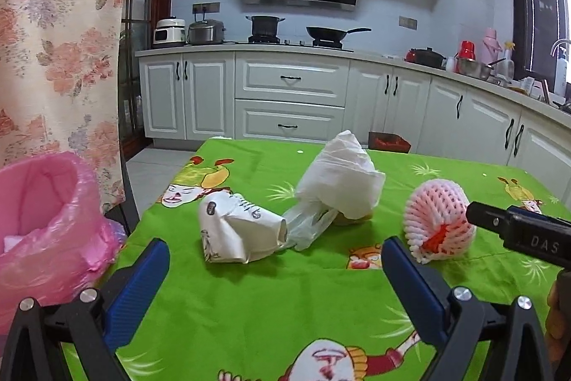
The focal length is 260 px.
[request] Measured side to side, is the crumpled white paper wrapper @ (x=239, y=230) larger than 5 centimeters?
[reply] Yes.
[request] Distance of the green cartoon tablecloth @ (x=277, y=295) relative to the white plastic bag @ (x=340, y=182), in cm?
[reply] 11.4 centimeters.
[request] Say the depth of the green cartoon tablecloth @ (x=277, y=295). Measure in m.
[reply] 0.194 meters.
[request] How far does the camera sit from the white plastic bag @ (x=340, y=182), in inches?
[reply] 9.1 inches.
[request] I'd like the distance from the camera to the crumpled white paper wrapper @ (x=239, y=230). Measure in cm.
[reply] 21.3 centimeters.
